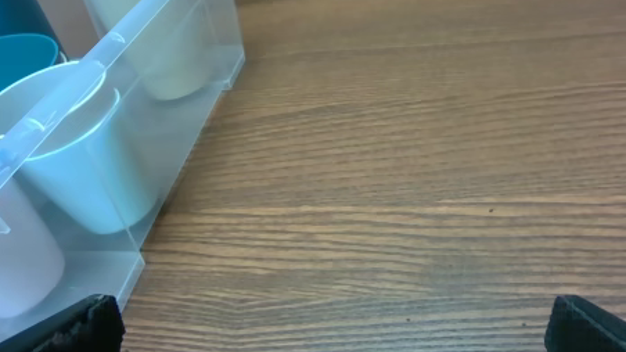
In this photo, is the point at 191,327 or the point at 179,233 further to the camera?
the point at 179,233

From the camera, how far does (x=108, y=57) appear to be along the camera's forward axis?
0.246 m

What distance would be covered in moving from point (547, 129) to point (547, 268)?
126 millimetres

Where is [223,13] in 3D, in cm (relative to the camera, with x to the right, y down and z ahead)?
(-8.4, -15.3, 41.9)

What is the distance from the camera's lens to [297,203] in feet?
1.067

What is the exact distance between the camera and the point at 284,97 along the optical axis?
426 millimetres

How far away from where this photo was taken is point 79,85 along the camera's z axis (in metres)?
0.228

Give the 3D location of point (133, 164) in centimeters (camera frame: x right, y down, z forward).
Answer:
(-11.6, -0.8, 29.6)

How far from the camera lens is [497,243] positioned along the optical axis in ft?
0.890

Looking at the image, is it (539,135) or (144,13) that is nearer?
(144,13)

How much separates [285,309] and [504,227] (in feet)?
0.471

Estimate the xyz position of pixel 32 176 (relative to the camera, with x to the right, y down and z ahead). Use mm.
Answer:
(-146, 0, 238)

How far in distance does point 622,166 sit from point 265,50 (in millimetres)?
359

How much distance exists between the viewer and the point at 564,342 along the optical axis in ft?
0.292

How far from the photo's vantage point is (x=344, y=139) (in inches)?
14.44

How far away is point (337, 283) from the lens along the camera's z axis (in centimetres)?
27.3

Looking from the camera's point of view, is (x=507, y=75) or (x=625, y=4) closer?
(x=507, y=75)

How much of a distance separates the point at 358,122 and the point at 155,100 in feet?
0.528

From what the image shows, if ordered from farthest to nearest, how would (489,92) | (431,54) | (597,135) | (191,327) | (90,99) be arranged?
(431,54) → (489,92) → (597,135) → (191,327) → (90,99)

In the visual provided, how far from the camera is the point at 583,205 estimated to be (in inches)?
10.95

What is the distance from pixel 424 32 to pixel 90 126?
0.346 metres

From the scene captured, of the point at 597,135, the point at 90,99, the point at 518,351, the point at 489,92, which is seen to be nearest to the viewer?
the point at 518,351
